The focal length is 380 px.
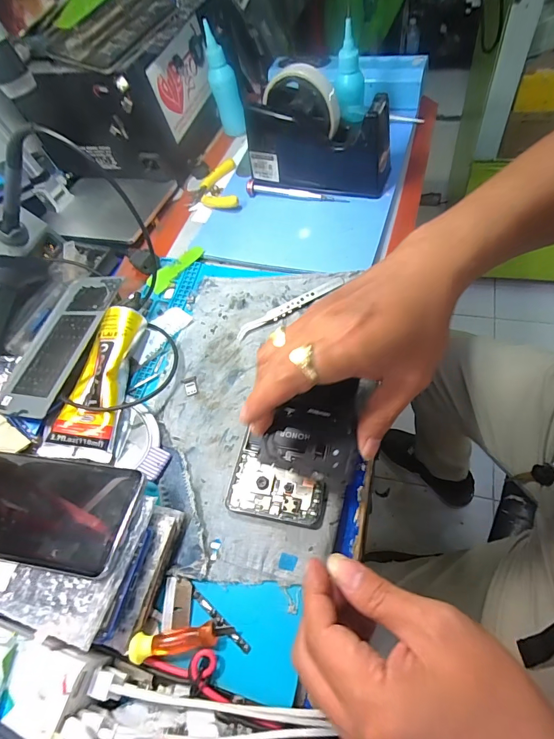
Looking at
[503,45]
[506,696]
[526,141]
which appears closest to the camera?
[506,696]

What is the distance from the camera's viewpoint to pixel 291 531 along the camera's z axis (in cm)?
27.6

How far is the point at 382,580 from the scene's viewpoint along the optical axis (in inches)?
8.06

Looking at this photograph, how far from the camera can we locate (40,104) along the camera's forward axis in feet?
1.564

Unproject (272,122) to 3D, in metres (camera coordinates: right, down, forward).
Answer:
(-0.003, -0.263, 0.414)

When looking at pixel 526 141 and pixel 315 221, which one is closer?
pixel 315 221

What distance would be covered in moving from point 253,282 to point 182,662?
0.326m

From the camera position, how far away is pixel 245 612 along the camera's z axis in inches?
10.07

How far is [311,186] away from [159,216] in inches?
7.72

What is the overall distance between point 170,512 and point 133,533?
0.032m

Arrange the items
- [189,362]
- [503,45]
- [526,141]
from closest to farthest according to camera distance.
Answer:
[189,362], [503,45], [526,141]

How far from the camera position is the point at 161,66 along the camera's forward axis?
17.43 inches

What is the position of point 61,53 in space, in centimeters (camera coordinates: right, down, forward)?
(-22.2, -32.9, 42.3)

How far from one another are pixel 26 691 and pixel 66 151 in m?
0.597

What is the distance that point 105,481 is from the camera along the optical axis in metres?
0.285

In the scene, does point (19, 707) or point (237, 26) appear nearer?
point (19, 707)

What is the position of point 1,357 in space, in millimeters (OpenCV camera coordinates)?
(-261, -10, 383)

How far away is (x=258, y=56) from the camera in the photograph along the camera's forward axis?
0.766m

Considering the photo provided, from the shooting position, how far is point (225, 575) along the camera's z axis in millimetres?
270

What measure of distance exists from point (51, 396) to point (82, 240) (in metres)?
0.224

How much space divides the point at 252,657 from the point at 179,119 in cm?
56.7

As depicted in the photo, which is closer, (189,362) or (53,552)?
(53,552)

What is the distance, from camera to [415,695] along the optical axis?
15.7cm
